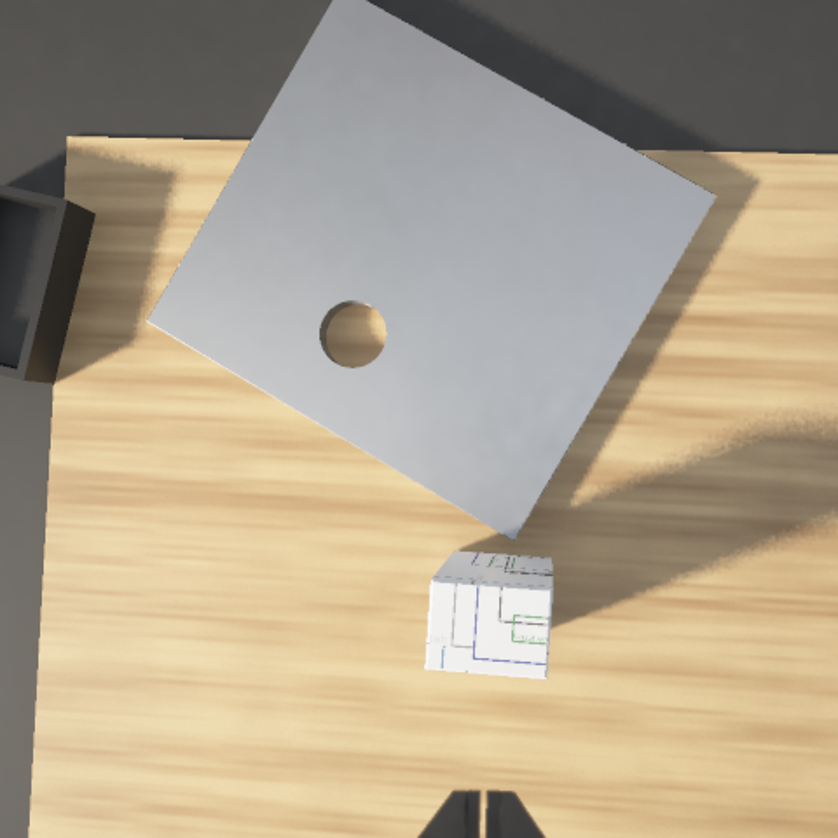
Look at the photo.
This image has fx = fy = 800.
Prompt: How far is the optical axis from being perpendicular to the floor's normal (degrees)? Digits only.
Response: 81

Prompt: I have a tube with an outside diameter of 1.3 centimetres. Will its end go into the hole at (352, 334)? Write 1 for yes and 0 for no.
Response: 1

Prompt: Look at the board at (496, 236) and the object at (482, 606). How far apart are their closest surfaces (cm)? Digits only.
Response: 0.6

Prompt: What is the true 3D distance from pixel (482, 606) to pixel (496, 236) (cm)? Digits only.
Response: 13.4

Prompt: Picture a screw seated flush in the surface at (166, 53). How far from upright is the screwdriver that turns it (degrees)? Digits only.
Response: 0

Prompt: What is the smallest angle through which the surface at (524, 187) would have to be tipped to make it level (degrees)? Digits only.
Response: 0

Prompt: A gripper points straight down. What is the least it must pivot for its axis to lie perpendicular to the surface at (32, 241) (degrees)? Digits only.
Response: 0

